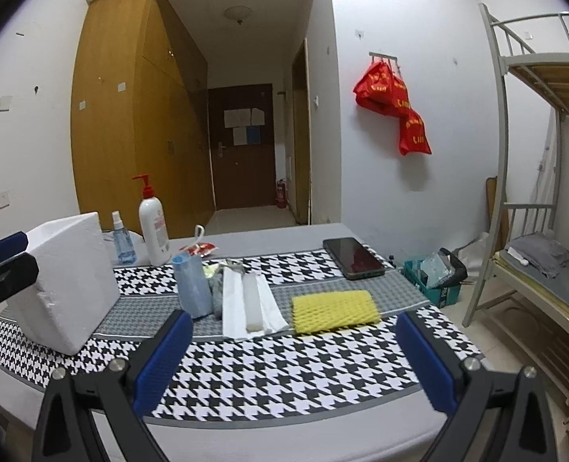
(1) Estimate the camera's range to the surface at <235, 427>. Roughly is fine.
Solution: 16 centimeters from the camera.
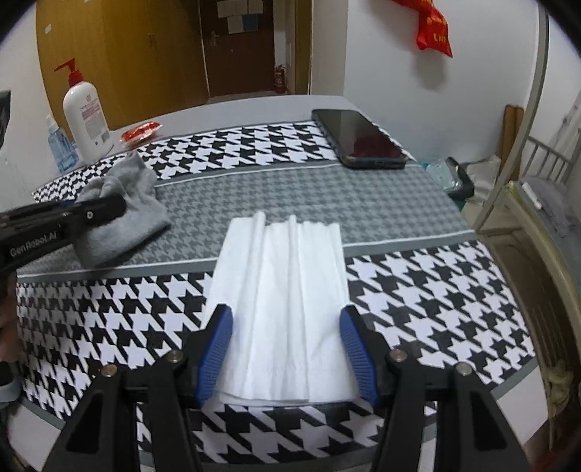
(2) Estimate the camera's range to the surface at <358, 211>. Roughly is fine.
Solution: 19 centimeters from the camera.
